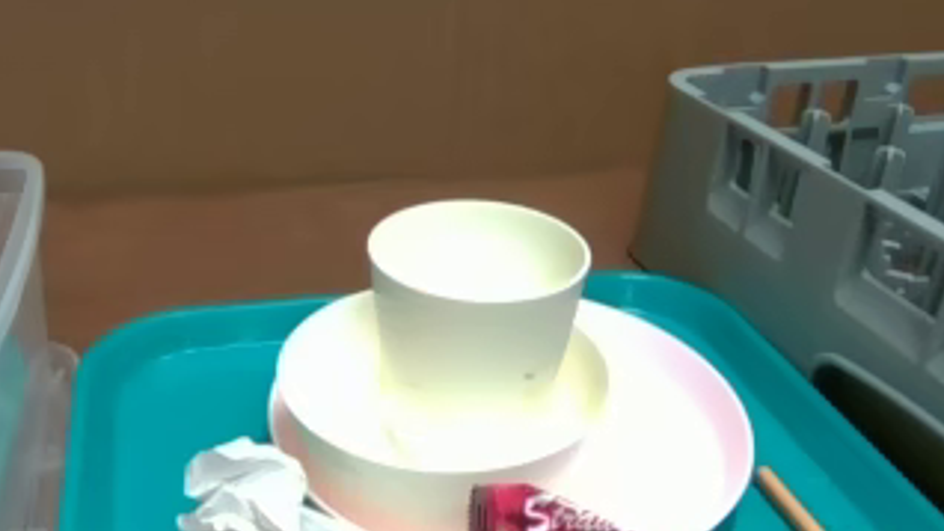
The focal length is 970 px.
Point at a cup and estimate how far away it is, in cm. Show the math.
Location: (479, 301)
Edges: (375, 304), (577, 304)
Apparent size = 577 − 375 = 202 px
Physical size ≈ 6.7 cm
Distance = focal length × physical size / apparent size = 970 × 6.7 / 202 = 32.2 cm
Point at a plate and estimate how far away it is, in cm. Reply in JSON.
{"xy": [681, 434], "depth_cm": 38.6}
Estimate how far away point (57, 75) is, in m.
0.547
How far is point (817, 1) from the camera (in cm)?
64.4
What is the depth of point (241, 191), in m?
0.603
